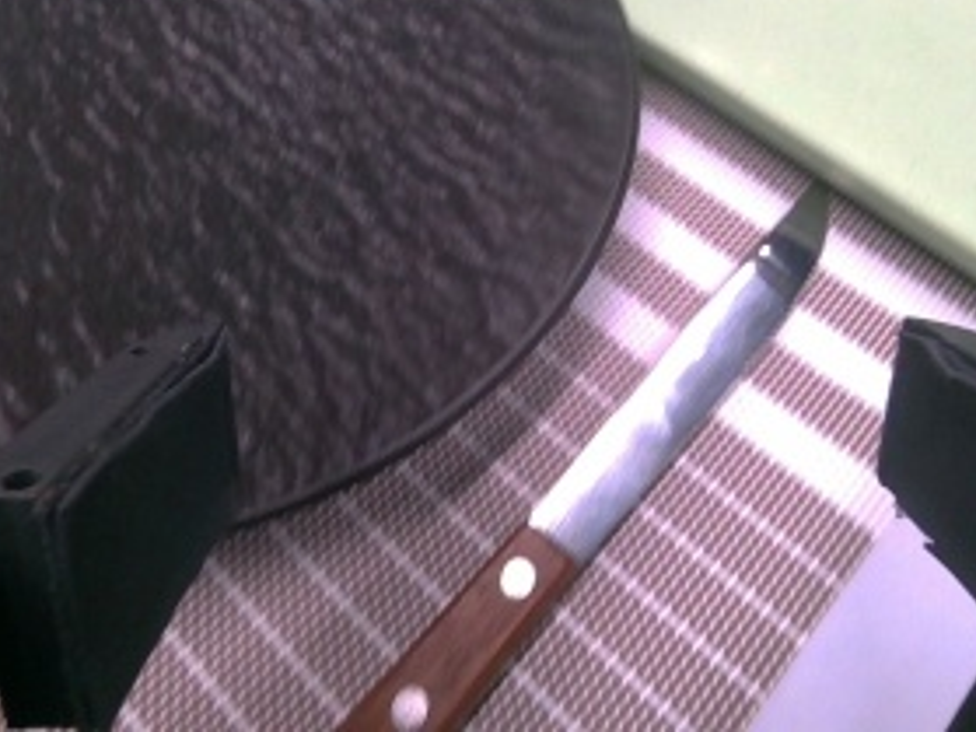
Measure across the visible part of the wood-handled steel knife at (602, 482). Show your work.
Physical size: about 1.5 cm
Endpoints: (574, 458), (632, 509)
Size in the image = sqrt((632 - 574)^2 + (509 - 458)^2) = 77 px
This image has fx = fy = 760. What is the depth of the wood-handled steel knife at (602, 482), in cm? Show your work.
Distance = focal length * physical size / size in the image = 760 * 1.5 / 77 = 14.8 cm
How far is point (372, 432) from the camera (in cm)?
13.2
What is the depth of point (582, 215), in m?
0.153
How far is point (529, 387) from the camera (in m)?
0.159
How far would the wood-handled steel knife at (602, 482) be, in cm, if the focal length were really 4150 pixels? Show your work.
Distance = focal length * physical size / size in the image = 4150 * 1.5 / 77 = 80.8 cm
